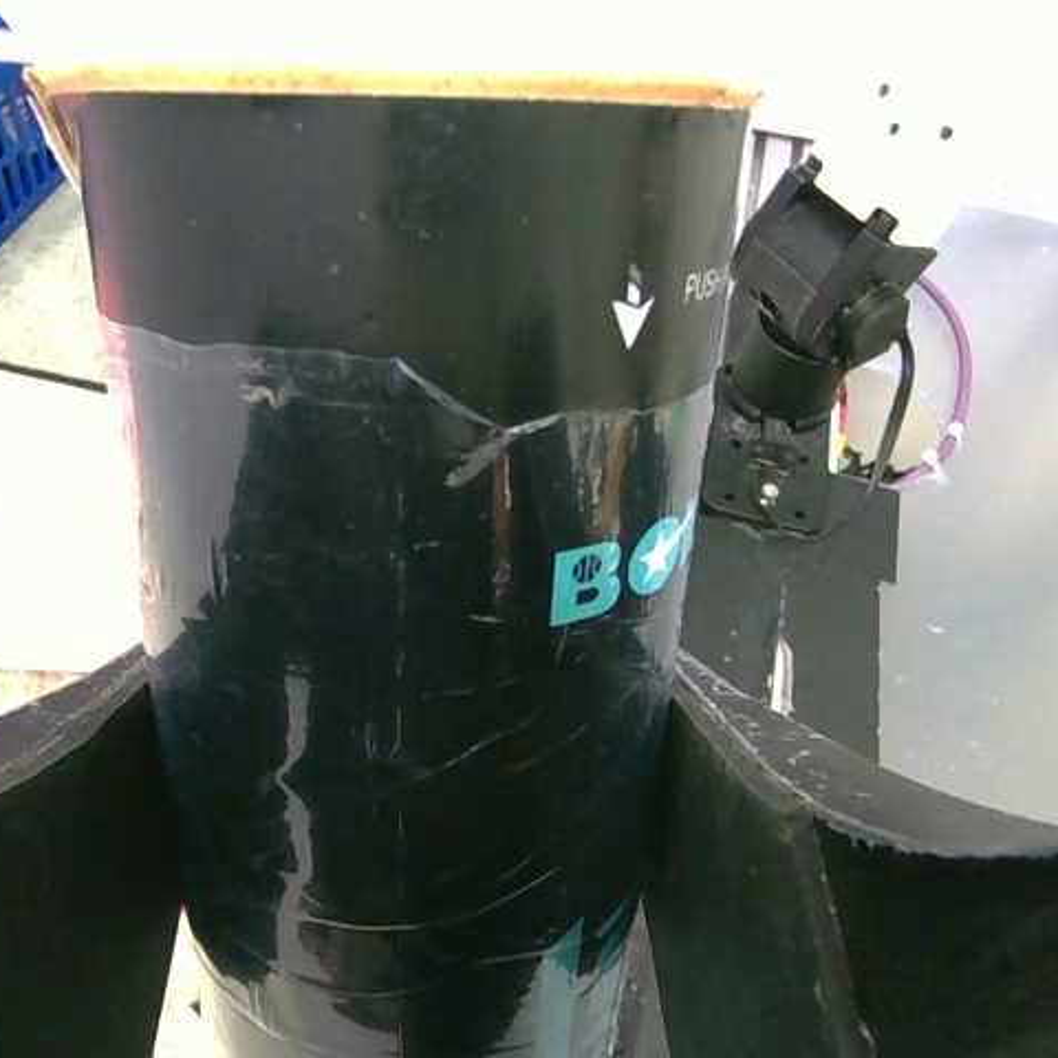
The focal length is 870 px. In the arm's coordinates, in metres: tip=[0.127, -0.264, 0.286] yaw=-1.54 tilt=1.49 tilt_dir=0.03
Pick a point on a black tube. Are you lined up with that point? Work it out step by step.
Black tube: pixel (419, 472)
Spot straight below the gripper: (424, 928)
Error right in the picture ≈ 0.001 m
Error up in the picture ≈ -0.027 m (as if seen from straight overhead; perspective puts the point's pixel above the landing spot)
Picture right, in the arm's axes = (cos(yaw), sin(yaw)) = (cos(-1.54), sin(-1.54)) = (0.031, -1.000)
Picture up, in the arm's axes = (-sin(yaw), cos(yaw)) = (1.000, 0.031)
Move = error right × picture right + error up × picture up = 0.001 × (0.031, -1.000) + (-0.027) × (1.000, 0.031) = (-0.027, -0.002) m
Goal = tip + move = (0.127, -0.264) + (-0.027, -0.002) = (0.100, -0.266) m
Distance to move = √((-0.027)² + (-0.002)²) = 0.027 m
Lined up (within 0.02 m)? 0.027 ≥ 0.02, so no
